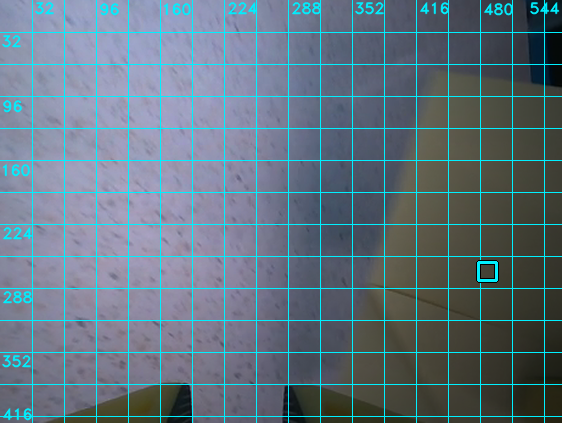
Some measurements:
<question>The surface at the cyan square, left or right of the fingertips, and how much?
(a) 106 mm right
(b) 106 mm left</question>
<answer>(a)</answer>
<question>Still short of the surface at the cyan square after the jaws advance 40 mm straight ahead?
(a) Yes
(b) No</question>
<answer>(a)</answer>
